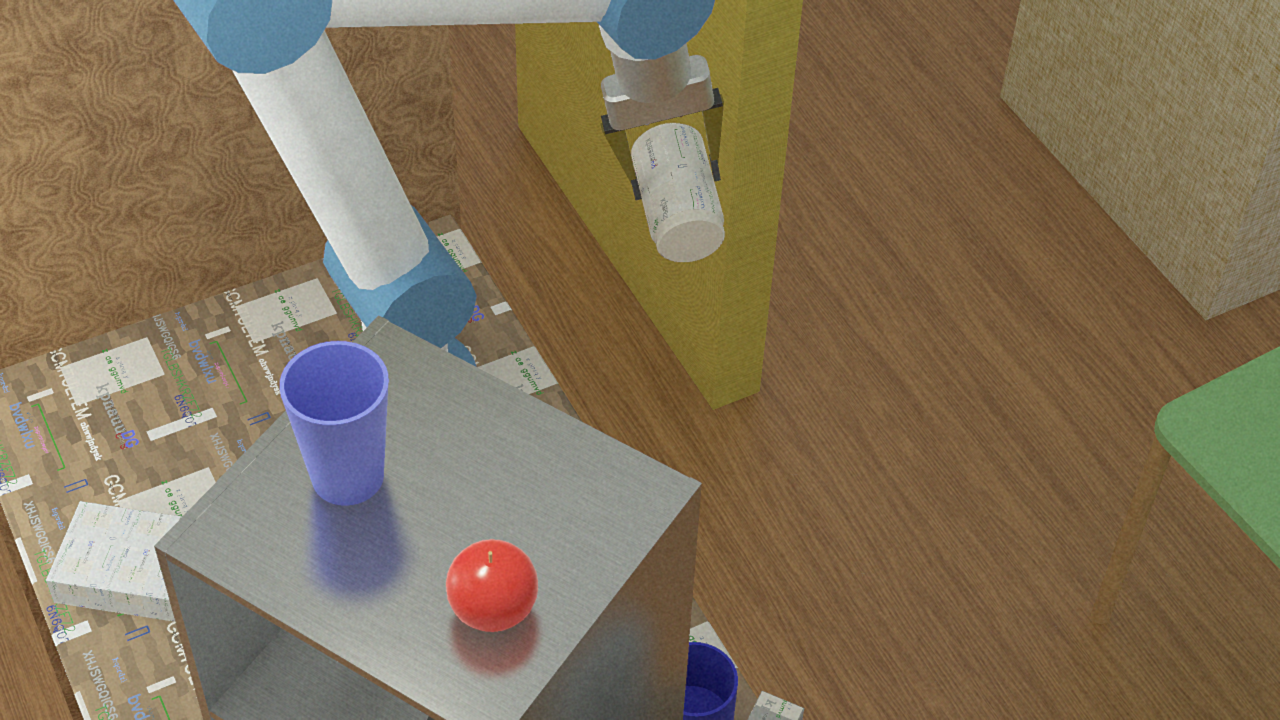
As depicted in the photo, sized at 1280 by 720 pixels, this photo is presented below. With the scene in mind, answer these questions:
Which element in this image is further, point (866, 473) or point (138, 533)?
point (866, 473)

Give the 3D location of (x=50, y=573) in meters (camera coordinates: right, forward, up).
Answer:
(-0.548, 1.851, -0.199)

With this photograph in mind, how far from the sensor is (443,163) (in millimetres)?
2154

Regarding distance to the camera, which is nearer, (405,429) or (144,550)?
(405,429)

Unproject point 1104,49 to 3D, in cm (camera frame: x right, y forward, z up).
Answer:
(76.9, 329.2, 51.4)

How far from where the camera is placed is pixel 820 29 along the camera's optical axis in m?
3.754

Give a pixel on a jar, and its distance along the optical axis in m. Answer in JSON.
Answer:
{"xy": [678, 192], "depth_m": 2.008}

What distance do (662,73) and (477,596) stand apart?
0.700 metres

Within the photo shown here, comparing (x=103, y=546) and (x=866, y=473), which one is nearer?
(x=103, y=546)

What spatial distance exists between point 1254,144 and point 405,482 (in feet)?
6.509

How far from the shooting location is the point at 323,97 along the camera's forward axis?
64.53 inches

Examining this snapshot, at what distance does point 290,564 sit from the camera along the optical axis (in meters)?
1.380

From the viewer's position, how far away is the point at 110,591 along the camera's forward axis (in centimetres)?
184.2

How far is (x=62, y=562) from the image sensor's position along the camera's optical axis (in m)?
1.859

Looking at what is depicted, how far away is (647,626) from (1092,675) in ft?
5.080

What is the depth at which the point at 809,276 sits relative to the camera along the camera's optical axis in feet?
10.977

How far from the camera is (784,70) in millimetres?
2647

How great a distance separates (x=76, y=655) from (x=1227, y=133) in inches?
78.30
